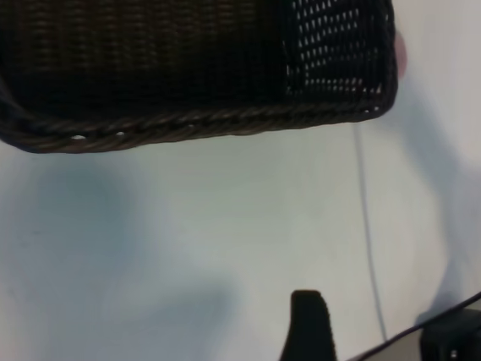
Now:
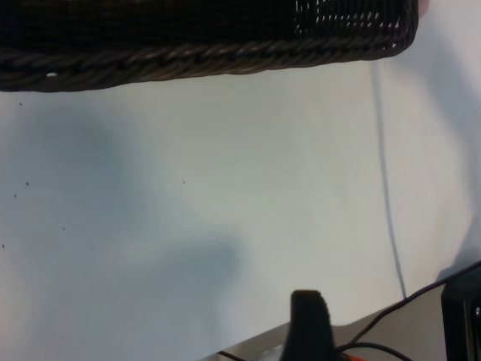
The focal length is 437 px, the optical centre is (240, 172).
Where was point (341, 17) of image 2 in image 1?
[328, 81]
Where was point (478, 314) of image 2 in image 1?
[454, 356]
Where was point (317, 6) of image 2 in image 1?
[306, 70]
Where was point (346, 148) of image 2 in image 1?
[332, 198]
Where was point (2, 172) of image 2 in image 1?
[22, 221]
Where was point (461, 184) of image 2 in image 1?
[436, 232]
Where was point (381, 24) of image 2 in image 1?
[364, 90]
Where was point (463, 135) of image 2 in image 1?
[437, 187]
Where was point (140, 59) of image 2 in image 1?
[155, 123]
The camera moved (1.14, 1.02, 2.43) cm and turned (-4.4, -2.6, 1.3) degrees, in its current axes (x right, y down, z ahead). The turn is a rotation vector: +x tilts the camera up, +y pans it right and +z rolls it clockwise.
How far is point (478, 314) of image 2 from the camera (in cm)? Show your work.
Match in image 1: (454, 356)
Lens distortion: small
With the camera's turn undone = (454, 356) rotated by (4.4, 2.6, -1.3) degrees = (476, 316)
Disparity in x = 476 − 478 = -2 px, too small to triangulate
Depth by eye ≈ 32.9 cm
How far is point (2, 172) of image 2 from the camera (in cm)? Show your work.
Match in image 1: (22, 221)
Lens distortion: small
With the camera's turn undone = (22, 221) rotated by (4.4, 2.6, -1.3) degrees = (48, 191)
Disparity in x = 48 − 2 = 46 px
Pixels from centre = 48 − 240 = -192 px
Depth = (focal length × move right − pixels from centre × move ahead) ÷ disparity = (437 × 1.14 − (-192) × 2.43) ÷ 46 = (498.18 − (-466.56)) ÷ 46 = 964.74 ÷ 46 = 21.0 cm
